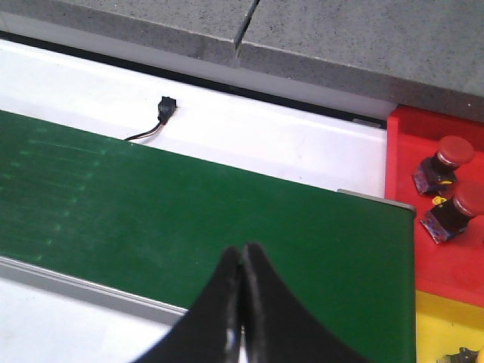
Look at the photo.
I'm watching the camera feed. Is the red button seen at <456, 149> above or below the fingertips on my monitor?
above
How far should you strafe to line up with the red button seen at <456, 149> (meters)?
0.227 to the right
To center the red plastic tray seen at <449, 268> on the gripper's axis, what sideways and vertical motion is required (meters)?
0.218 to the right / 0.160 down
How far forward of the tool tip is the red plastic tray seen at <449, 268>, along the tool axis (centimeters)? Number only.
23.1
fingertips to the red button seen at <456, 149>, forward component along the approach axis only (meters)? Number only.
0.277
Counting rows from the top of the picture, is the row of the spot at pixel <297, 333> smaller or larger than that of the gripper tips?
larger
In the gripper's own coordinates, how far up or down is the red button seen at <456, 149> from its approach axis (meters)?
0.044 down
